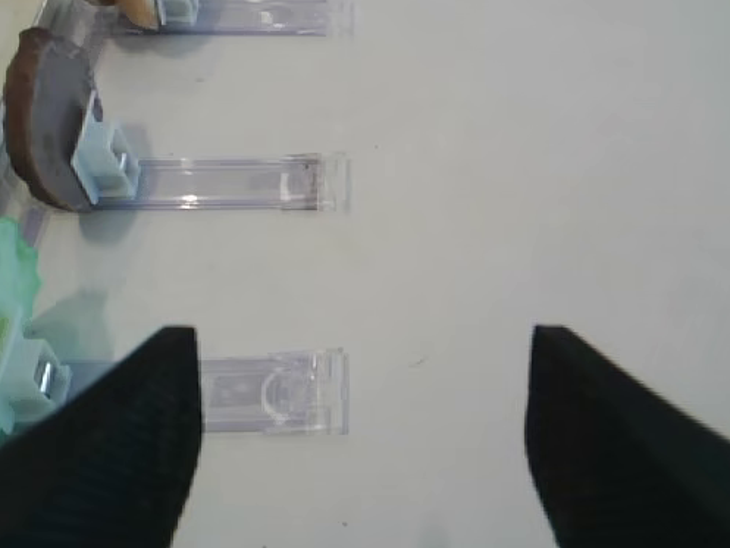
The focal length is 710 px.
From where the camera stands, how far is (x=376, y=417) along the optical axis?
0.31 m

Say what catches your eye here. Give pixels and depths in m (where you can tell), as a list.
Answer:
- white desk (553, 115): 0.416 m
- clear racks (235, 181)

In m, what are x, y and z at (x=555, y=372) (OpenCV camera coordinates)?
(0.028, 0.014, 0.107)

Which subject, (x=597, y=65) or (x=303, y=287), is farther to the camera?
(x=597, y=65)

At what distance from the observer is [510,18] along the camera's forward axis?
0.46m

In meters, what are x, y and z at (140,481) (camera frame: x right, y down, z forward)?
(-0.028, 0.026, 0.094)

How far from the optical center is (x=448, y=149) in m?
0.40

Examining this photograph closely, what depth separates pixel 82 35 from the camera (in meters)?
0.43

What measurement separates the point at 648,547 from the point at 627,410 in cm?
1.6

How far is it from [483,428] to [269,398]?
3.62 inches

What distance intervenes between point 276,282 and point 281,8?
21.2 cm

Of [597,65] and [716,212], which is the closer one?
[716,212]

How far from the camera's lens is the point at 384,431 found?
0.31 metres

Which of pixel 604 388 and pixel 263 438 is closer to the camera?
pixel 604 388

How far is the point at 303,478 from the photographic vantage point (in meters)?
0.30

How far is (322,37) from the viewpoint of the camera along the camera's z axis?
0.45 m

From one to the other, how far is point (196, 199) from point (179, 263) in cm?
4.1

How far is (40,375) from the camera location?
0.921ft
